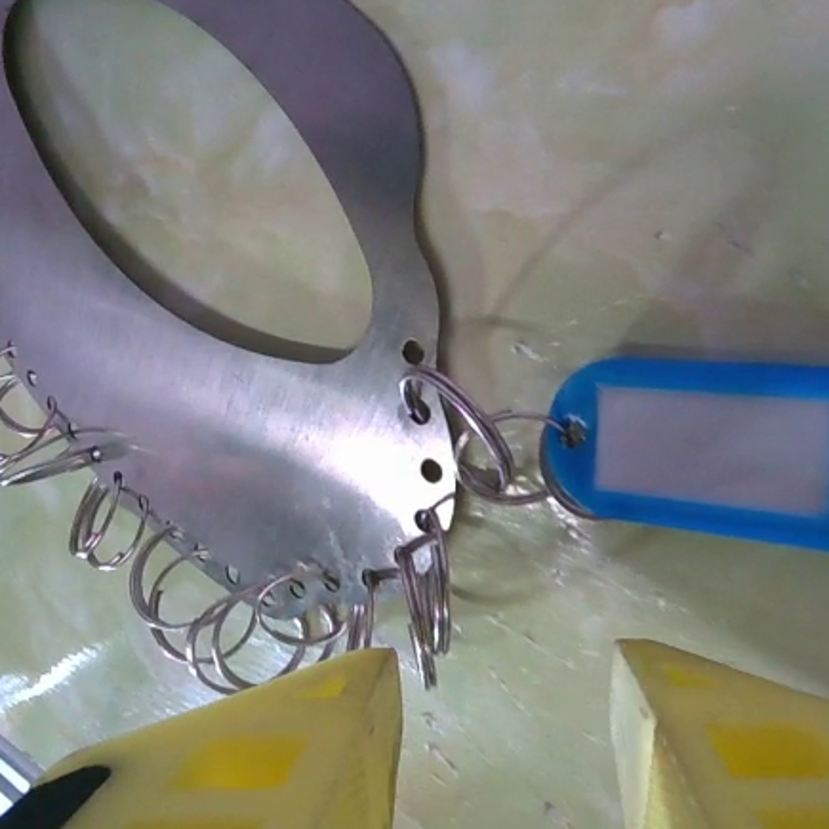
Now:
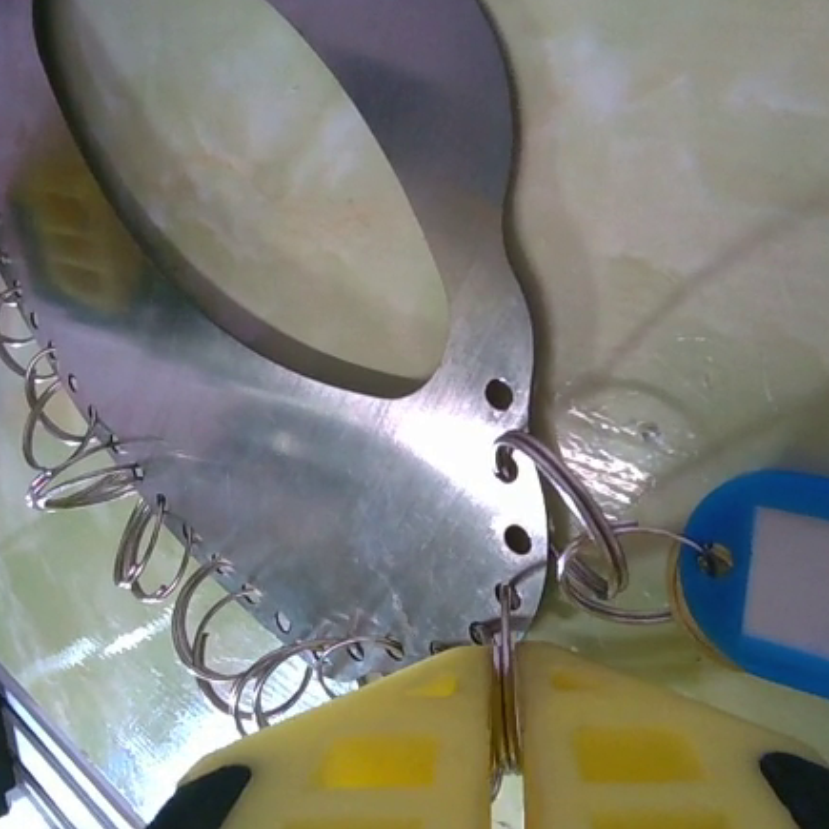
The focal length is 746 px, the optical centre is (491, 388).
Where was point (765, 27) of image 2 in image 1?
[579, 36]
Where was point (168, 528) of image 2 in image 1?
[124, 505]
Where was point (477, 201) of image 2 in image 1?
[383, 177]
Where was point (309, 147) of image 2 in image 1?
[247, 144]
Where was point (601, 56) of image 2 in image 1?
[470, 61]
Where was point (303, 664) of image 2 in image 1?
[249, 610]
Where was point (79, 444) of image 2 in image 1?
[36, 436]
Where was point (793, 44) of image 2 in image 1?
[598, 47]
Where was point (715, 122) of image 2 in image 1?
[551, 105]
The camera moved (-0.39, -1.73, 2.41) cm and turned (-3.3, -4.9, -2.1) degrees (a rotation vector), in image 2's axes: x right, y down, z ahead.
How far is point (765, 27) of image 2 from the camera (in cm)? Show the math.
In image 1: (579, 36)
Lens distortion: small
Corrected for the turn = (579, 36) rotated by (3.3, 4.9, 2.1) degrees = (662, -19)
Shift in x = 662 - 765 = -103 px
Pixels from centre = 662 - 491 = 171 px
Depth = (focal length · move right - pixels from centre · move ahead) / shift = (746 · (-0.39) - 171 · 2.41) / (-103) = (-290.94 - 412.11) / (-103) = -703.05 / (-103) = 6.8 cm
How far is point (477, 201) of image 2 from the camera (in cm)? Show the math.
In image 1: (383, 177)
Lens distortion: small
Corrected for the turn = (383, 177) rotated by (3.3, 4.9, 2.1) degrees = (455, 129)
Shift in y = 129 - 201 = -72 px
Pixels from centre = 129 - 388 = -259 px
Depth = (focal length · move down - pixels from centre · move ahead) / shift = (746 · (-1.73) - (-259) · 2.41) / (-72) = (-1290.58 - (-624.19)) / (-72) = -666.39 / (-72) = 9.3 cm
